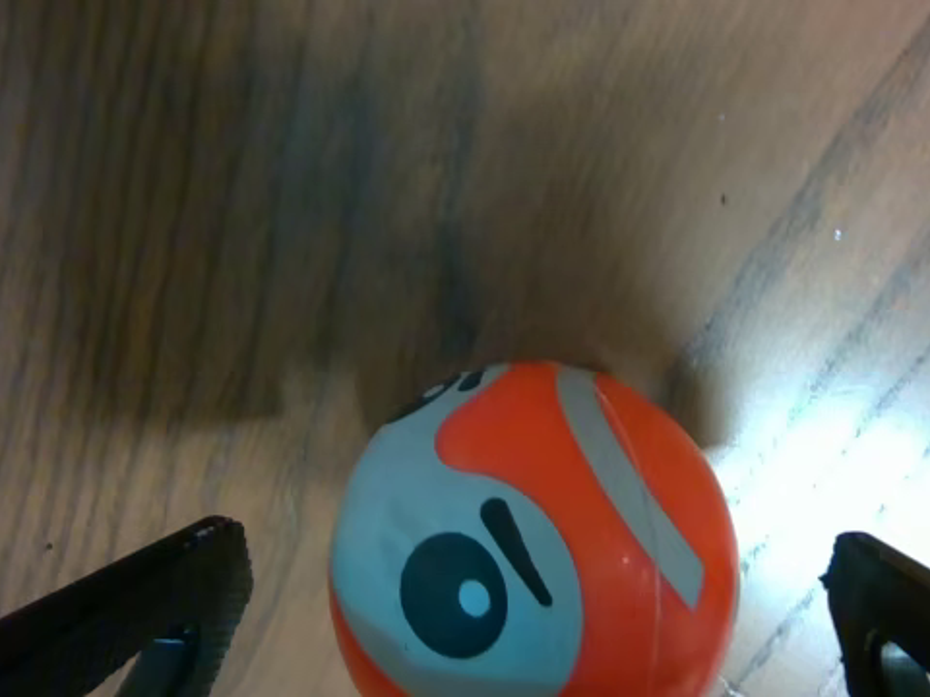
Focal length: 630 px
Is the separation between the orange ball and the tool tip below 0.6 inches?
no
